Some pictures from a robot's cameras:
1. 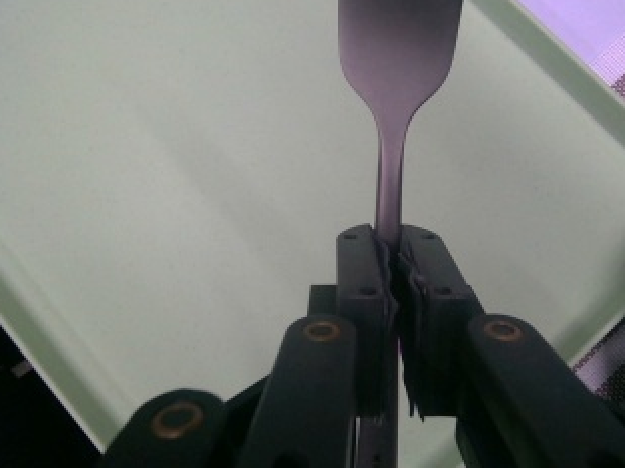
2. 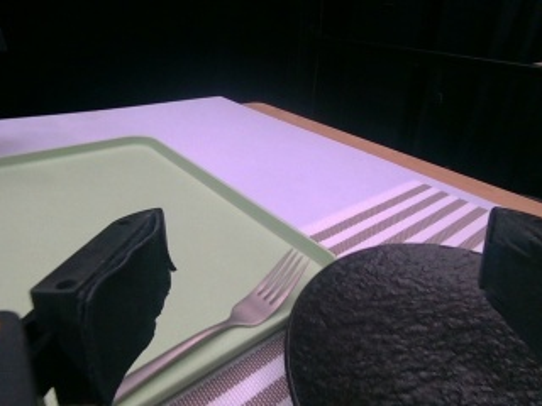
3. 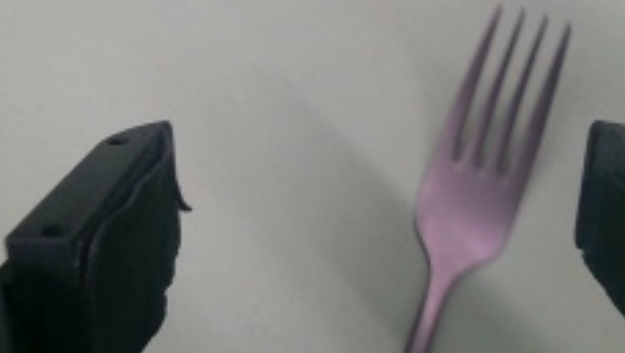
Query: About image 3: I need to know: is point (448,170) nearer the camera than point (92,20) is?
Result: Yes
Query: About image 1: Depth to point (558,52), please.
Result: 18.9 cm
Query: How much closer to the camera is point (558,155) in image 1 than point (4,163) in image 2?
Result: 22.8 cm
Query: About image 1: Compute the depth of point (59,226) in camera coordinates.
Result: 22.0 cm
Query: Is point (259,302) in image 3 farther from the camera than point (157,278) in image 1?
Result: No
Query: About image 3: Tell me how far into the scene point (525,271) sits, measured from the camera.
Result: 14.9 cm
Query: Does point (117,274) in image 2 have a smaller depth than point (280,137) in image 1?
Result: Yes
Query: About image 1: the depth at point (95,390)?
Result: 20.7 cm
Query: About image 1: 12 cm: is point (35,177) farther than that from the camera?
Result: Yes
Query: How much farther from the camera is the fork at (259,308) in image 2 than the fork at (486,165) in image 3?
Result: 9.0 cm
